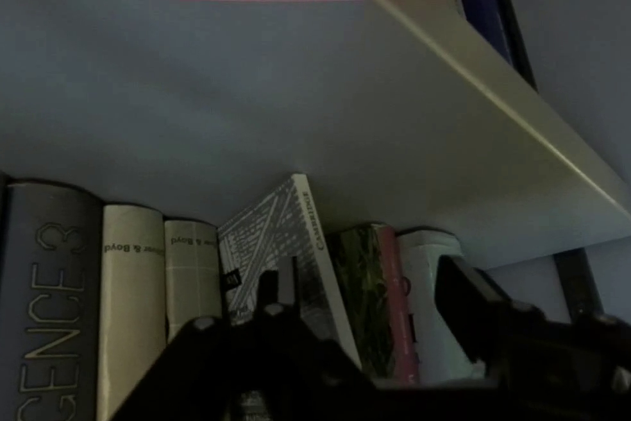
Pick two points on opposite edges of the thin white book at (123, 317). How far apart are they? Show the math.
True span ≈ 2.5 cm
Edges: (100, 317), (165, 319)
Span in the image = sqrt((165 - 100)^2 + (319 - 317)^2) = 65 px
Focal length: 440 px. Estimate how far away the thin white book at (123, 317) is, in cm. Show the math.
Depth = focal length * true span / span in the image = 440 * 2.5 / 65 = 16.9 cm
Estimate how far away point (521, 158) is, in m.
0.16
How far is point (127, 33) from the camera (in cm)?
10.3
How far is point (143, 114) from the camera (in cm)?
13.1
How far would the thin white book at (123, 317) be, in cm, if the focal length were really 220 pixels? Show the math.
Depth = focal length * true span / span in the image = 220 * 2.5 / 65 = 8.5 cm
